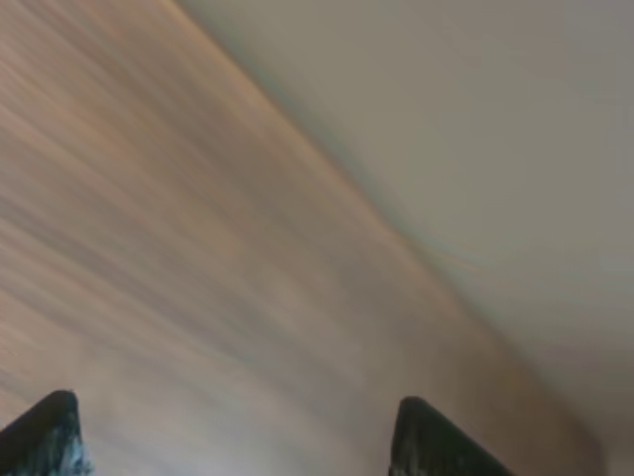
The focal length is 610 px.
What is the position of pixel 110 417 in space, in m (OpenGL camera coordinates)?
(-0.147, -0.127, -0.419)

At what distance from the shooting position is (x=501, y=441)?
2.695ft

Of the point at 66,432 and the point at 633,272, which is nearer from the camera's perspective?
the point at 66,432

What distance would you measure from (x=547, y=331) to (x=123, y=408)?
1.860 feet

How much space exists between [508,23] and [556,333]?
47.3 cm

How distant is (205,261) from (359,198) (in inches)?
8.89

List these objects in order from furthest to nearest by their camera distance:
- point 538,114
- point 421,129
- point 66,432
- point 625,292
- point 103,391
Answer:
point 625,292 → point 421,129 → point 538,114 → point 103,391 → point 66,432

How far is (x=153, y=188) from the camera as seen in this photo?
1.534 feet

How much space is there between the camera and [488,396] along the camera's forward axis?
2.665 ft

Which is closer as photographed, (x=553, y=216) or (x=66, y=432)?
(x=66, y=432)

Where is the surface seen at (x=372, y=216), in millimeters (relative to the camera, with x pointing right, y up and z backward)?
(59, 24, -678)

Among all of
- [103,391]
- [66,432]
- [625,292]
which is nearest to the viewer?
[66,432]

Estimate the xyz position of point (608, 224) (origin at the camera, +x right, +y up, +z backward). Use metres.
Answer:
(0.272, 0.014, -0.602)

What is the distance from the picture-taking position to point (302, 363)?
568 mm

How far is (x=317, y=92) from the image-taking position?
1.852ft

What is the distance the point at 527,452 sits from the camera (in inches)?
34.38

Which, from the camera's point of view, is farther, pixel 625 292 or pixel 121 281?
pixel 625 292

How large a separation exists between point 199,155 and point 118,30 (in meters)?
0.121

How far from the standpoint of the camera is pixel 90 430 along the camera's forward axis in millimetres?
407

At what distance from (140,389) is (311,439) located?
0.631 feet

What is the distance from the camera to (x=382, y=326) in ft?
2.182

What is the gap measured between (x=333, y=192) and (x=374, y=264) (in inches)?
3.76

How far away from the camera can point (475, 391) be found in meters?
0.791
